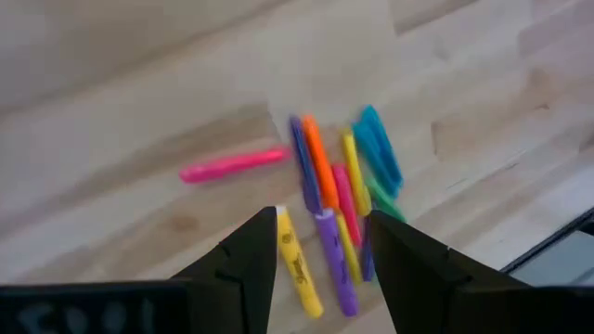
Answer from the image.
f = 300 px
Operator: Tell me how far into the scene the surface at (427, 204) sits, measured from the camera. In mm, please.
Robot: 313mm from the camera.
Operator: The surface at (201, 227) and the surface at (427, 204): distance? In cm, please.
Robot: About 22.4cm, straight-line.
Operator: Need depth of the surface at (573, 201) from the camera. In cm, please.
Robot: The surface at (573, 201) sits about 39.2cm away.
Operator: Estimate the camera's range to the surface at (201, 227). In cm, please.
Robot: The camera is 24.3cm from the surface at (201, 227).
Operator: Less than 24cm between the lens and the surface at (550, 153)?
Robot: No
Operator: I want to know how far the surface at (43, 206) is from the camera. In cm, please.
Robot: The depth is 20.4cm.
